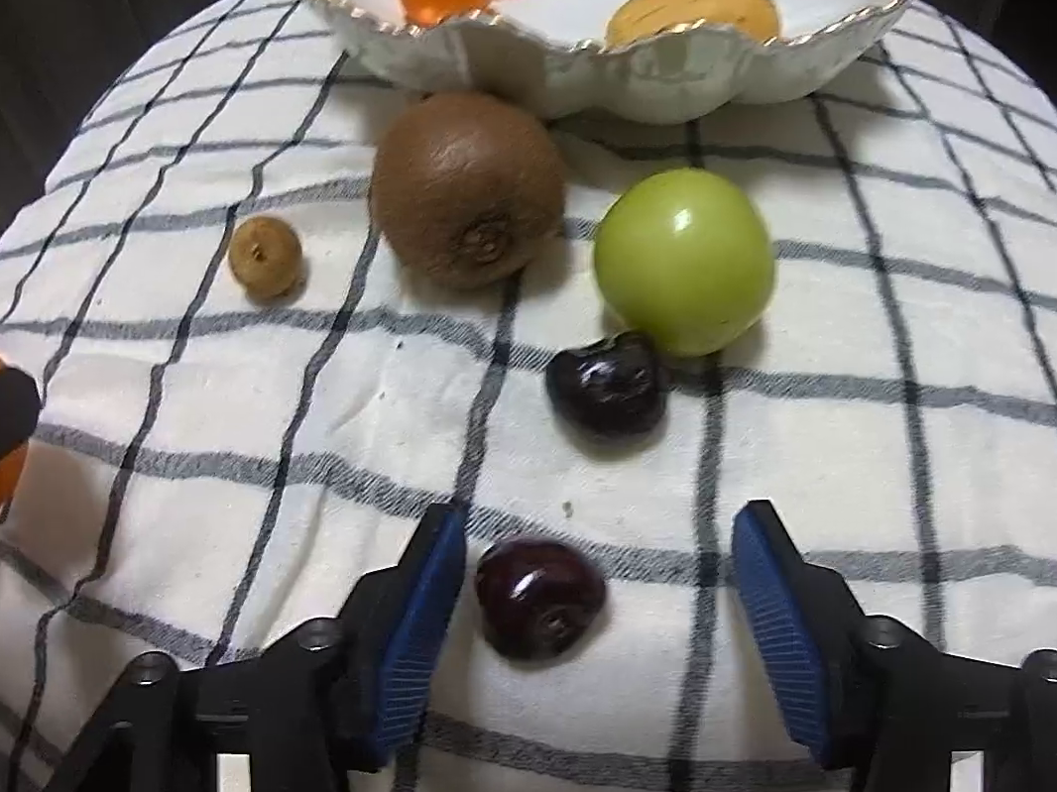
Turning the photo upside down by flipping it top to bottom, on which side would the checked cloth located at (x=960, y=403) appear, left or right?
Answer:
right
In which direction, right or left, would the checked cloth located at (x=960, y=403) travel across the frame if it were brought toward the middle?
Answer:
left
